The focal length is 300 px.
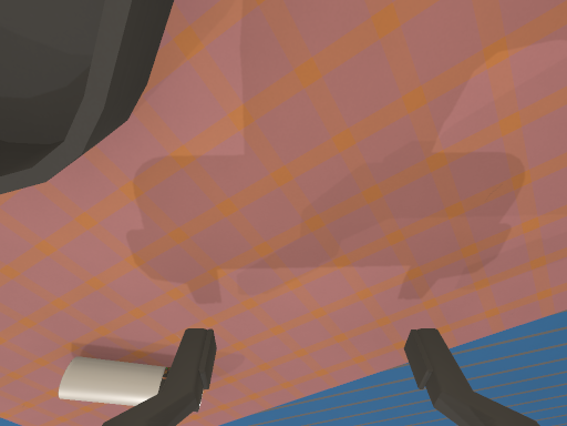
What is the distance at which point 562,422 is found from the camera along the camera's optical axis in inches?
8.46

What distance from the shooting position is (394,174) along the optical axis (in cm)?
10.2

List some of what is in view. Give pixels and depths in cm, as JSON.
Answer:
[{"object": "battery", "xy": [112, 382], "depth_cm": 14.4}]

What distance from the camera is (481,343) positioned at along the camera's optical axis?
15.9cm

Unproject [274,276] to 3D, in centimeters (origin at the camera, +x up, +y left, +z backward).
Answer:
(-2.7, 0.4, -12.7)

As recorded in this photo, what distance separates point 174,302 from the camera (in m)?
0.134

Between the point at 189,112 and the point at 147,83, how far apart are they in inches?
0.51

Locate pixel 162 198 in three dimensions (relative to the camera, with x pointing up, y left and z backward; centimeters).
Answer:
(0.5, 4.2, -10.5)

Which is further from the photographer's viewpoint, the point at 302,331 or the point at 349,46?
the point at 302,331

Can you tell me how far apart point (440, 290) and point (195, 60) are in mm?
131

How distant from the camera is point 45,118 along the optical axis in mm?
86

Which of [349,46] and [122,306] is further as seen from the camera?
[122,306]

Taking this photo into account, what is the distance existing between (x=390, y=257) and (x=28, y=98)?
0.130 metres

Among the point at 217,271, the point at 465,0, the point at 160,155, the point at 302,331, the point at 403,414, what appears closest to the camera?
the point at 465,0

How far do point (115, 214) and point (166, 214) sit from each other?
1.8 cm

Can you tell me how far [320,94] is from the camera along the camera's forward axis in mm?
88

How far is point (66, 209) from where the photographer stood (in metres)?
0.106

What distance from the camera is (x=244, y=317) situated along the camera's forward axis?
5.57 inches
